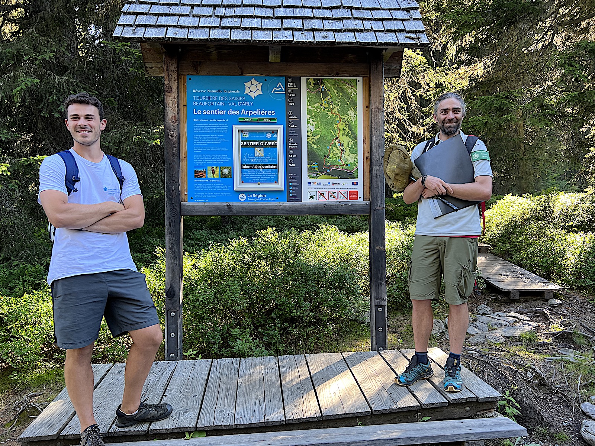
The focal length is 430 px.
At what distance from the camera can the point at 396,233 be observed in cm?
803

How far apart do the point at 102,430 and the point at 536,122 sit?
877 centimetres

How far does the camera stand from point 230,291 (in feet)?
15.6

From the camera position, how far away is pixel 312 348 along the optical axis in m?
4.89

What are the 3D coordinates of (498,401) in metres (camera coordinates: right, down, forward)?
(1.49, 1.33, 3.17)

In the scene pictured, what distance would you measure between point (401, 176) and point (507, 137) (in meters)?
12.4

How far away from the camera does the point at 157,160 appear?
8.96 metres

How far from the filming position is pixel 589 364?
4.64 metres

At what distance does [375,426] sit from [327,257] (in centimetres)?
314

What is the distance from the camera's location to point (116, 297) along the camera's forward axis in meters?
2.65

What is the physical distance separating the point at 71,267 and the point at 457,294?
2.63 meters

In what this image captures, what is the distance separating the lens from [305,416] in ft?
9.52

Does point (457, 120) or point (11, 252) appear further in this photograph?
point (11, 252)

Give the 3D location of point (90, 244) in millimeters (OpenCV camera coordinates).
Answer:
(-1256, 130, 2584)

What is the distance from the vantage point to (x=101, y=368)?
12.1ft

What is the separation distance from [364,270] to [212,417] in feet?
13.2

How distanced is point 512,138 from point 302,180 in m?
12.0

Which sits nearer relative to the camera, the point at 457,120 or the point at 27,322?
the point at 457,120

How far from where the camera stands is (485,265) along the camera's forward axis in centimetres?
861

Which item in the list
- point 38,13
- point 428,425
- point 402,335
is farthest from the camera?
point 38,13

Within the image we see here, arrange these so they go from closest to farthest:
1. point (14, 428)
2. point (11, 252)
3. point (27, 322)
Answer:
point (14, 428) < point (27, 322) < point (11, 252)

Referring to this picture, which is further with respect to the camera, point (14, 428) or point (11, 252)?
point (11, 252)

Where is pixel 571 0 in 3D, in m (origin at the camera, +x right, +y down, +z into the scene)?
(5.52, -4.48, 8.56)
